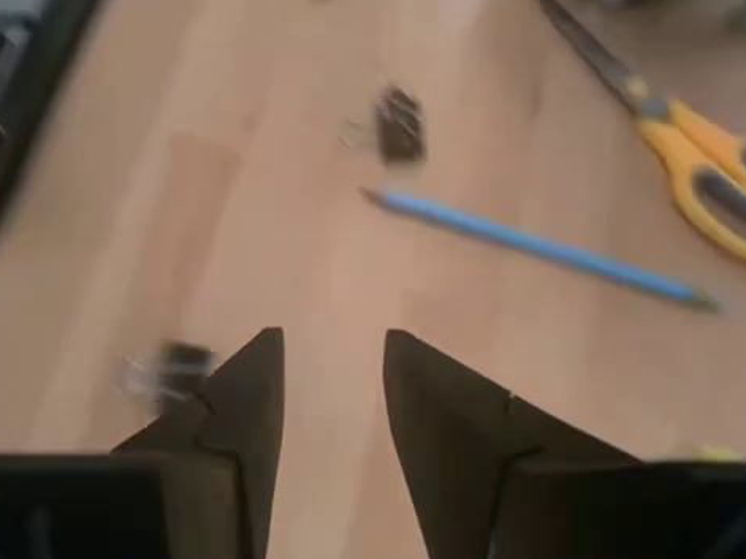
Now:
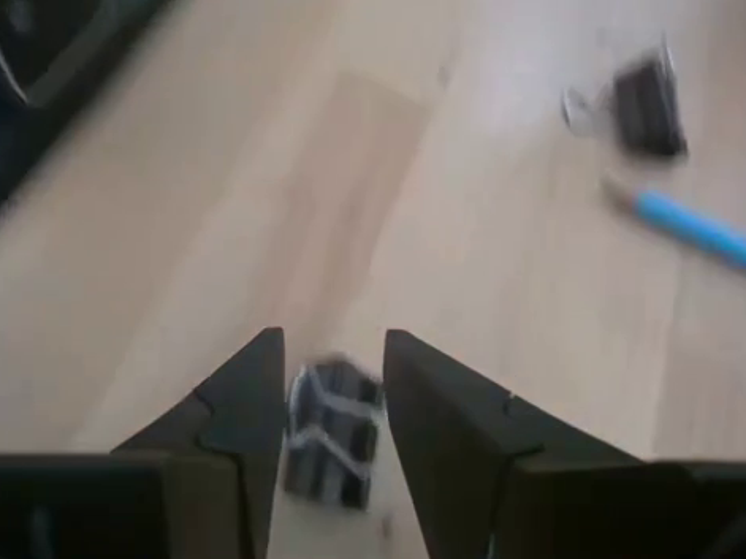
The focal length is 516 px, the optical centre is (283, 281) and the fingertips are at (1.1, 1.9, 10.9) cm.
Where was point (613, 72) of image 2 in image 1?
[375, 99]
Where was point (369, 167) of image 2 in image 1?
[200, 204]
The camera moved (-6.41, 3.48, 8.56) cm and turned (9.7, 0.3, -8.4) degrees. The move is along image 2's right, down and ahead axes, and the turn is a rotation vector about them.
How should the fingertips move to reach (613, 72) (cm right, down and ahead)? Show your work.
Match in image 1: (375, 99)
Lens distortion: small
Corrected for the turn = (375, 99) rotated by (-9.7, -0.3, 8.4) degrees = (387, 207)
Parallax in x = 387 - 613 = -226 px
Pixels from centre = 387 - 283 = 104 px
Depth = (focal length * move right - pixels from centre * move ahead) / parallax = (516 * (-6.41) - 104 * 8.56) / (-226) = (-3307.56 - 890.24) / (-226) = -4197.8 / (-226) = 18.6 cm
Right of the camera ~ 12.1 cm
Down from the camera ~ -7.6 cm
Offset = (right, down, depth) - fingertips = (12.1, -7.6, 18.6) - (1.1, 1.9, 10.9) = (11.0, -9.5, 7.7) cm
Between the fingers? no
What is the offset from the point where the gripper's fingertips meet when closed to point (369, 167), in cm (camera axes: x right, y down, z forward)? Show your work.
Match in image 1: (200, 204)
Lens distortion: small
Corrected for the turn = (200, 204) rotated by (-9.7, -0.3, 8.4) degrees = (204, 280)
Parallax in x = 204 - 369 = -165 px
Pixels from centre = 204 - 283 = -79 px
Depth = (focal length * move right - pixels from centre * move ahead) / parallax = (516 * (-6.41) - (-79) * 8.56) / (-165) = (-3307.56 - (-676.24)) / (-165) = -2631.32 / (-165) = 15.9 cm
Right of the camera = (x - centre x) * depth / focal length = (369 - 283) * 15.9 / 516 = 2.7 cm
Down from the camera = (y - centre y) * depth / focal length = (167 - 281) * 15.9 / 516 = -3.5 cm
Offset = (right, down, depth) - fingertips = (2.7, -3.5, 15.9) - (1.1, 1.9, 10.9) = (1.6, -5.4, 5.0) cm
Between the fingers? no
